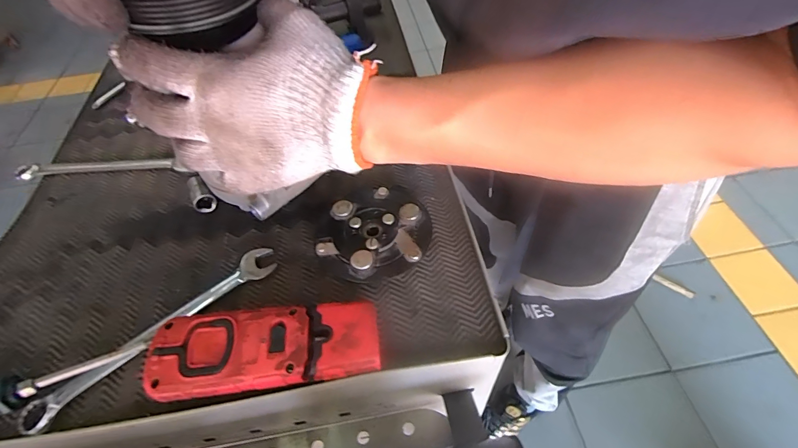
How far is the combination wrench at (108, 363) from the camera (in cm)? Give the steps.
Opposite edges: (16, 422), (270, 247)
True span across the view ≈ 24.6 cm
Span in the image = √((270 - 16)² + (422 - 247)²) = 308 px
Focal length ≈ 390 px
Distance = focal length × true span / span in the image = 390 × 24.6 / 308 = 31.1 cm
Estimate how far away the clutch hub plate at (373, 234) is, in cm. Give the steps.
Opposite edges: (318, 234), (432, 234)
True span across the view ≈ 10.3 cm
Span in the image = 432 - 318 = 114 px
Distance = focal length × true span / span in the image = 390 × 10.3 / 114 = 35.2 cm
